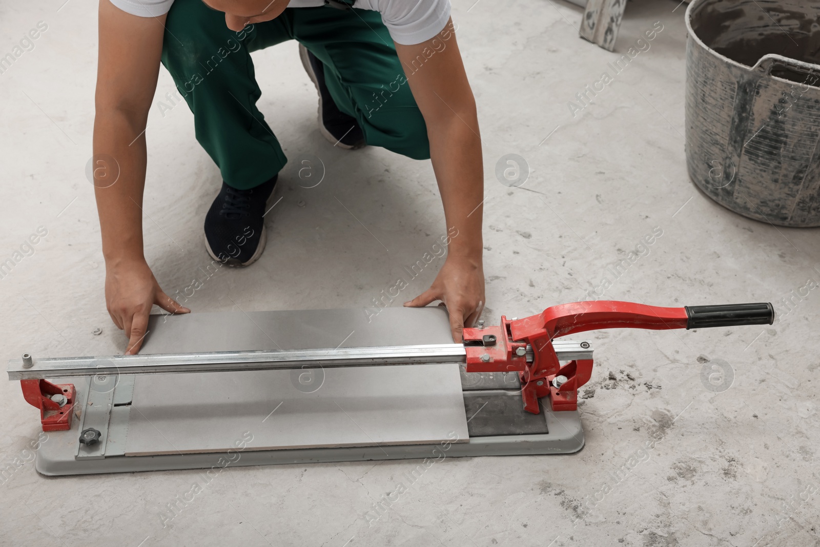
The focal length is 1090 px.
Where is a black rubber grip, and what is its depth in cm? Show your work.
Pixel: (729, 315)
Edge pixels: (689, 317), (773, 312)
Apparent size = √((773 - 689)² + (317 - 312)²) = 84 px
Real size ≈ 9.9 cm
Depth = focal length × real size / apparent size = 1090 × 9.9 / 84 = 128.5 cm
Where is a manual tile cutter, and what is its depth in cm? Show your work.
Pixel: (479, 352)
Edge pixels: (25, 399), (772, 318)
Apparent size = √((772 - 25)² + (399 - 318)²) = 751 px
Real size ≈ 89.6 cm
Depth = focal length × real size / apparent size = 1090 × 89.6 / 751 = 130.0 cm
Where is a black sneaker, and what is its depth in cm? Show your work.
Pixel: (329, 109)
Edge pixels: (299, 44), (351, 149)
Apparent size = √((351 - 299)² + (149 - 44)²) = 117 px
Real size ≈ 19.1 cm
Depth = focal length × real size / apparent size = 1090 × 19.1 / 117 = 177.9 cm
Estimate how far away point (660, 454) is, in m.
1.358
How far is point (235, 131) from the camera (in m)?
1.505
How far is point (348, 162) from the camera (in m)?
1.763
